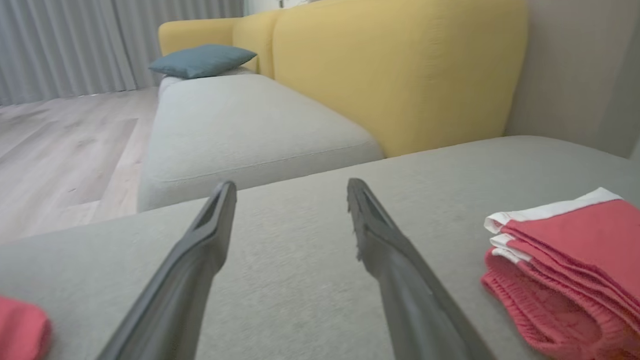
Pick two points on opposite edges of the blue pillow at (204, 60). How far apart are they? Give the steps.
Physical span ~ 64.9 cm
Edges: (149, 68), (256, 54)
Span in pixels = sqrt((256 - 149)**2 + (68 - 54)**2) = 108 px
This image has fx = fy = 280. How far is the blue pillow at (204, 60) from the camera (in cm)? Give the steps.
Distance from the camera = focal length * physical span / span in pixels = 280 * 64.9 / 108 = 168.3 cm
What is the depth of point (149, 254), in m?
0.303
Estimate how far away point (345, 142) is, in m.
0.666
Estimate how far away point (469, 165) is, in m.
0.442
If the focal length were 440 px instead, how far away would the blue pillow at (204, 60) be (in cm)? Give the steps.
Distance from the camera = focal length * physical span / span in pixels = 440 * 64.9 / 108 = 264.4 cm
